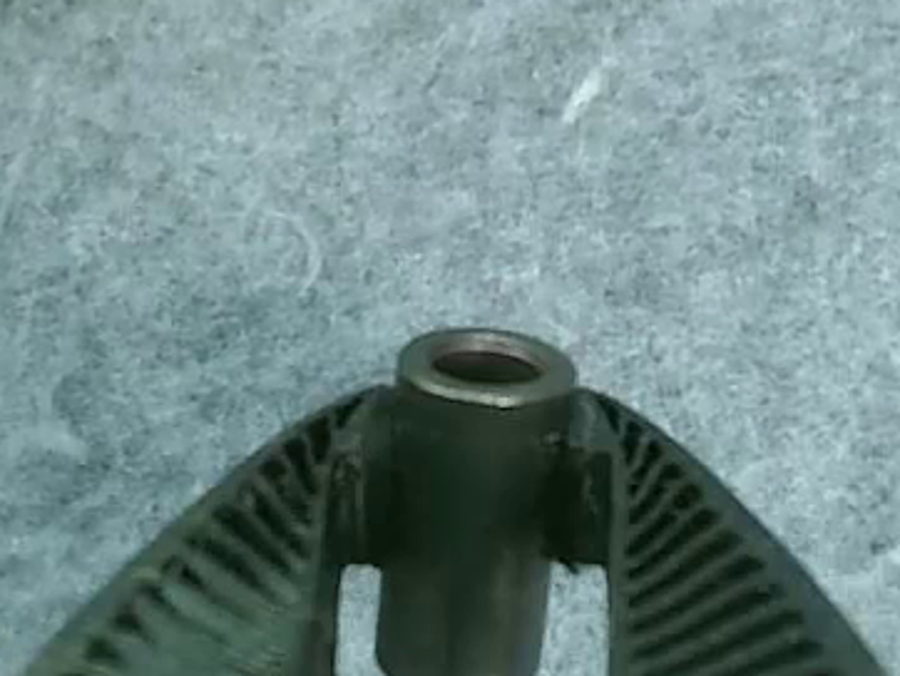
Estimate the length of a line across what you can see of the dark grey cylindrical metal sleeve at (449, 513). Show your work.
Physical size: about 1.6 cm
Edge pixels: (390, 506), (546, 526)
Apparent size = sqrt((546 - 390)^2 + (526 - 506)^2) = 157 px
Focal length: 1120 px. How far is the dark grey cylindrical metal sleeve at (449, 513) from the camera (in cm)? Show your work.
Depth = focal length * physical size / apparent size = 1120 * 1.6 / 157 = 11.4 cm
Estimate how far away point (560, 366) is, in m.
0.119
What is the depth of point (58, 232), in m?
0.200
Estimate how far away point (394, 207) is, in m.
0.192
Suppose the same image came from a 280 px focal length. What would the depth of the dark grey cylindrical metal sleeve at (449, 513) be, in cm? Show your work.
Depth = focal length * physical size / apparent size = 280 * 1.6 / 157 = 2.9 cm
